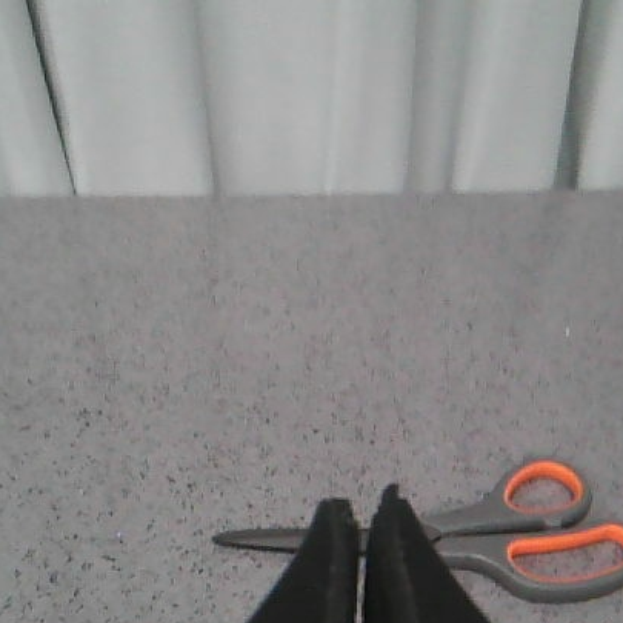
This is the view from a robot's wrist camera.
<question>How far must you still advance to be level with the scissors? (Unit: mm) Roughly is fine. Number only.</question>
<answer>206</answer>
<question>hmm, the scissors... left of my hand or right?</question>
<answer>right</answer>
